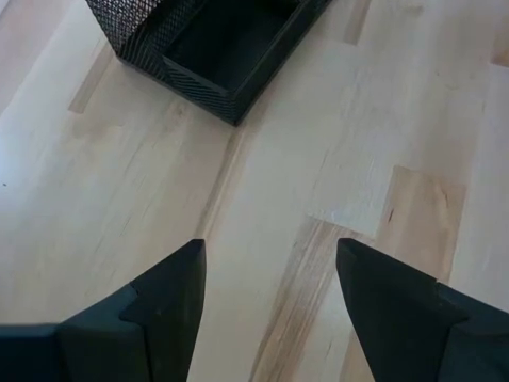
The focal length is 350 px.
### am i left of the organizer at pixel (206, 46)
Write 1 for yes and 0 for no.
0

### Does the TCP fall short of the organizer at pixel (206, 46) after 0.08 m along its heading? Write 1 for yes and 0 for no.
1

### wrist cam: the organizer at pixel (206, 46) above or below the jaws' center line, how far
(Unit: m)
The up/down offset of the organizer at pixel (206, 46) from the tool axis, in the gripper frame, is 0.070 m up.

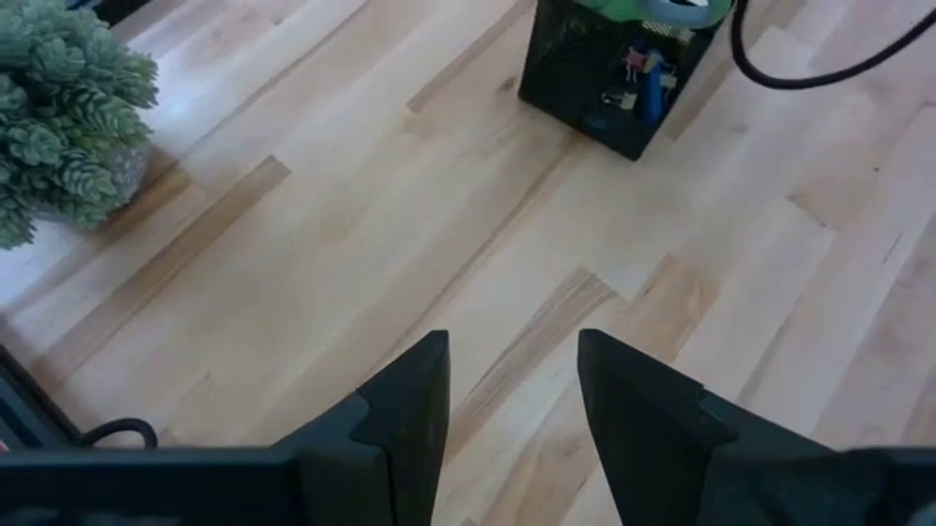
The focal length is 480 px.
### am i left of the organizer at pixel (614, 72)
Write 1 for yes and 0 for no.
1

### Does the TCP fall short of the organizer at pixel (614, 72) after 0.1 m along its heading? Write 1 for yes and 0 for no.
1

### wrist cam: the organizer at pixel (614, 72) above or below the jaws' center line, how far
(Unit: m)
The up/down offset of the organizer at pixel (614, 72) from the tool axis, in the gripper frame, is 0.073 m up.

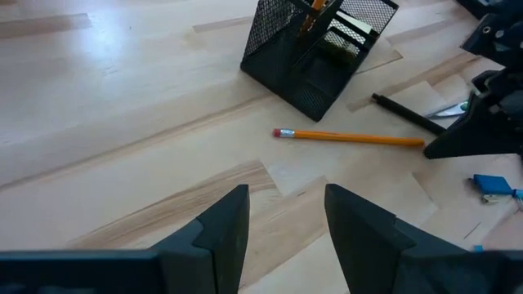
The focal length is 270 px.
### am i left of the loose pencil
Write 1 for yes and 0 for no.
1

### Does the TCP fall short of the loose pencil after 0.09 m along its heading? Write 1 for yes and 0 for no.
1

